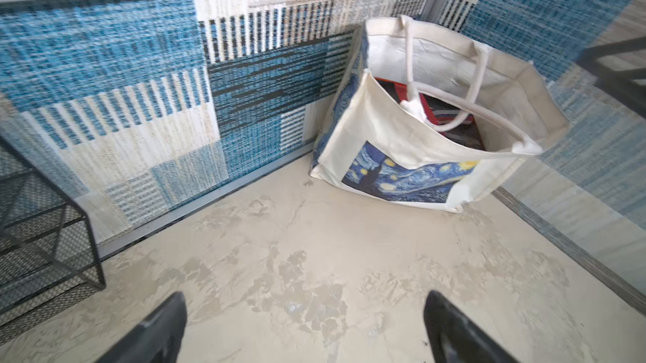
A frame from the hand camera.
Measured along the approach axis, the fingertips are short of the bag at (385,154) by 29.8cm.
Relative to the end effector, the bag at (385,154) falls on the right.
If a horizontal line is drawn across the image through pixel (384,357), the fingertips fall above it.
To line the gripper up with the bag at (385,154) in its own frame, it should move 12.7cm to the right and 8.0cm down.
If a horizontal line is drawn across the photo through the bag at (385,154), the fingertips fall below it.
